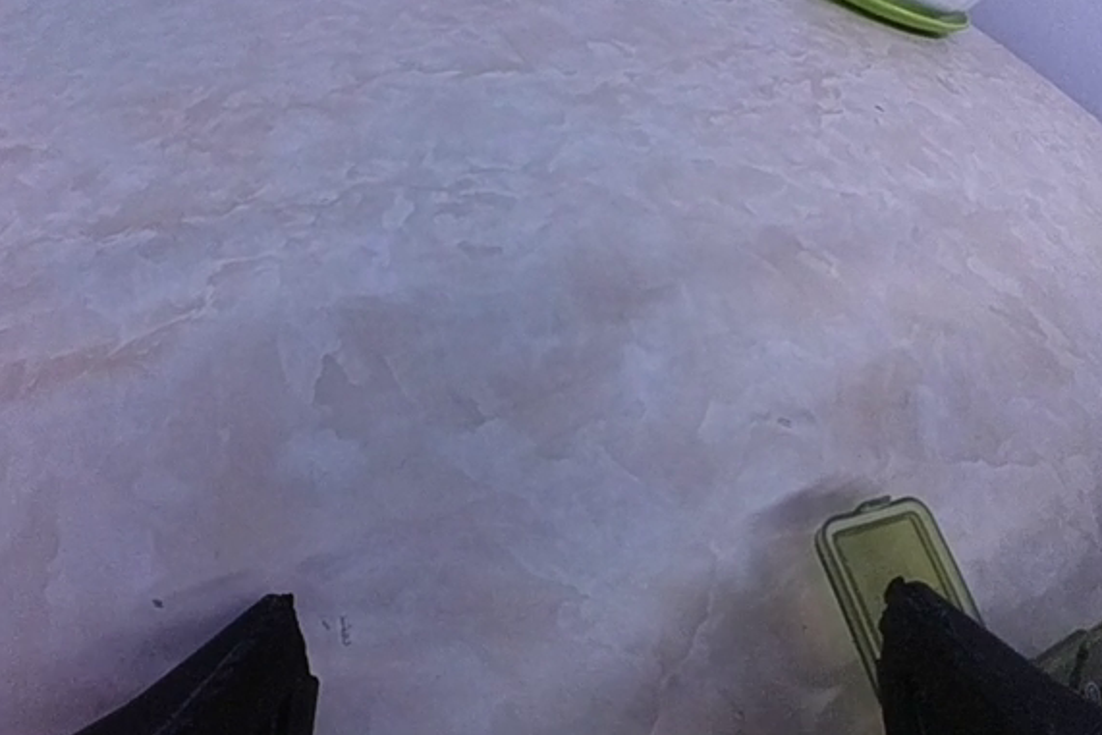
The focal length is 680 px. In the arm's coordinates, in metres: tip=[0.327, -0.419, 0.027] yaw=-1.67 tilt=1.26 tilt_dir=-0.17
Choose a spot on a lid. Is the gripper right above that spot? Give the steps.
Lid: at (873, 546)
Where the gripper would land: (567, 670)
Error right in the picture ≈ 0.055 m
Error up in the picture ≈ 0.016 m
Picture right, in the arm's axes = (cos(yaw), sin(yaw)) = (cos(-1.67), sin(-1.67)) = (-0.099, -0.995)
Picture up, in the arm's axes = (-sin(yaw), cos(yaw)) = (0.995, -0.099)
Move = error right · picture right + error up · picture up = 0.055 · (-0.099, -0.995) + 0.016 · (0.995, -0.099) = (0.010, -0.056) m
New position = tip + move = (0.327, -0.419) + (0.010, -0.056) = (0.337, -0.475) m
Length of the move = √(0.010² + (-0.056)²) = 0.057 m
Lined up (within 0.02 m)? 0.057 ≥ 0.02, so no
